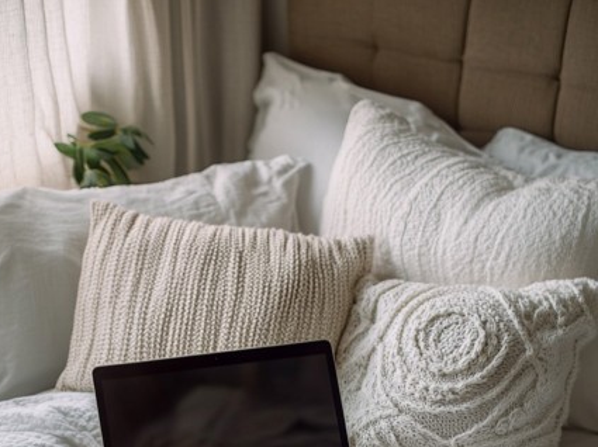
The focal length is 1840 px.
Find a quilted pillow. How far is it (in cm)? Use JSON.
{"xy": [203, 288], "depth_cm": 243.3}
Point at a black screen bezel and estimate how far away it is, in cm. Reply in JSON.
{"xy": [203, 361], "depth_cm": 231.0}
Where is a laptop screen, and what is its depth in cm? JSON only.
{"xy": [221, 423], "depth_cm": 231.0}
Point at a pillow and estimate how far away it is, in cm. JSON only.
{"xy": [49, 260], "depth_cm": 254.1}
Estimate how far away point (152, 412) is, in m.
2.289
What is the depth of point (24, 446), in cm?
225.0
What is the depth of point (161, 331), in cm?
242.5
